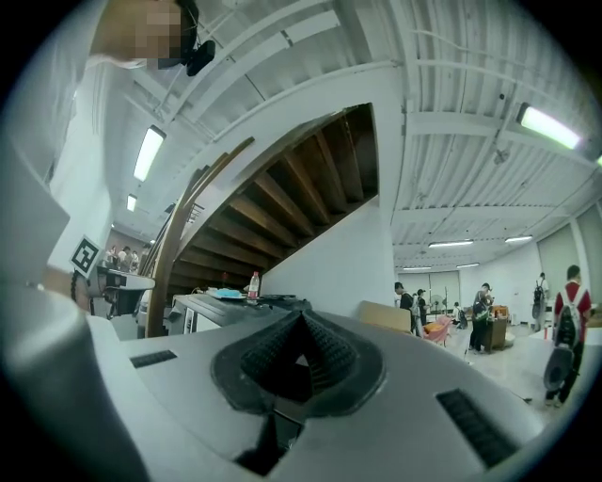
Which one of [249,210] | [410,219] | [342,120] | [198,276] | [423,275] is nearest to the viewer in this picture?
[342,120]

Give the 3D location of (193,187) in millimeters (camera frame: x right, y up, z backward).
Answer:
(-1221, 588, -1314)

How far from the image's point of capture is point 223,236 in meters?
1.382

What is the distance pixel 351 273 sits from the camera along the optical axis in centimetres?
167.7

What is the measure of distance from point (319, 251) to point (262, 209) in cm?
93.2

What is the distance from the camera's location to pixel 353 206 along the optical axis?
182.2cm

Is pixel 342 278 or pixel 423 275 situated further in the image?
pixel 423 275

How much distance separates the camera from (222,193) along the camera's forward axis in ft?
3.385

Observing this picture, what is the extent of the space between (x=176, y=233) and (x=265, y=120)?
134.2 centimetres

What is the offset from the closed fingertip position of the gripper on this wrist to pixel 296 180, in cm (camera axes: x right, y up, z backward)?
(-4.1, 56.7, -105.7)

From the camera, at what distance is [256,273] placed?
1.020 metres

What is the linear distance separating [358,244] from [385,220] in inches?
24.98

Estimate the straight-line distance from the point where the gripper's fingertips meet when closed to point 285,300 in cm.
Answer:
131.9

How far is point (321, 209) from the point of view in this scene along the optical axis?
5.225ft

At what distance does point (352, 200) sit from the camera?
5.944ft

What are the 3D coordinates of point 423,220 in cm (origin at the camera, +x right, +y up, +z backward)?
(216.5, 34.8, -207.9)

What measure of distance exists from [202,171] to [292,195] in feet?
3.725

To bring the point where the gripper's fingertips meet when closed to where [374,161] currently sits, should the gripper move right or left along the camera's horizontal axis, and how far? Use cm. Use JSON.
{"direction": "right", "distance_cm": 78.3}

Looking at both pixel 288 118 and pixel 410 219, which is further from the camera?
pixel 410 219

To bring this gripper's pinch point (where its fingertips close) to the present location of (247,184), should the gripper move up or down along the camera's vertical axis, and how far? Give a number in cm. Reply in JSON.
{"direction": "up", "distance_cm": 46.0}

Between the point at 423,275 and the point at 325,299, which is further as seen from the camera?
the point at 423,275

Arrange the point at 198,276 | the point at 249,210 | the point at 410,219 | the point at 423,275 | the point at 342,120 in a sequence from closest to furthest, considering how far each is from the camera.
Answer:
the point at 342,120 < the point at 249,210 < the point at 198,276 < the point at 410,219 < the point at 423,275

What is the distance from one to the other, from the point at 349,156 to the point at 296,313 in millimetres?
1423

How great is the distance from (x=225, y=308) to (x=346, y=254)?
147.1cm

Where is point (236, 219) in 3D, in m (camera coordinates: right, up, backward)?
(-0.641, 0.199, -1.308)

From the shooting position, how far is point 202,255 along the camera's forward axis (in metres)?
1.383

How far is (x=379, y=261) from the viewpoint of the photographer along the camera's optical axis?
1.616 metres
